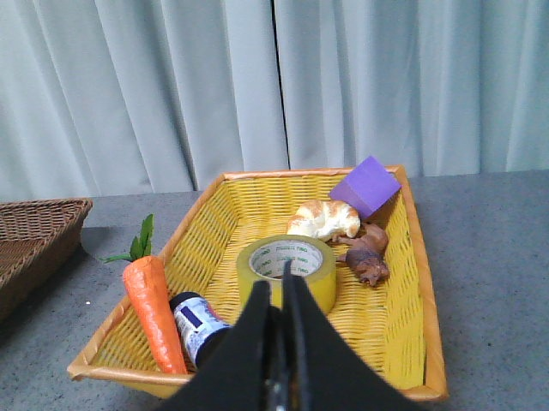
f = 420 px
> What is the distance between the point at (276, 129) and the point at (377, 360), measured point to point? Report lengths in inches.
18.1 inches
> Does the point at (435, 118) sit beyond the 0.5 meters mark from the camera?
yep
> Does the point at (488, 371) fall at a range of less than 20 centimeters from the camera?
nope
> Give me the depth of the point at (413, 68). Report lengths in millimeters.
684 millimeters
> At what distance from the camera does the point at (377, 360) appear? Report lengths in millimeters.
388 millimeters
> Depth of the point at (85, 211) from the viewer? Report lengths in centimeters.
63.2 centimeters
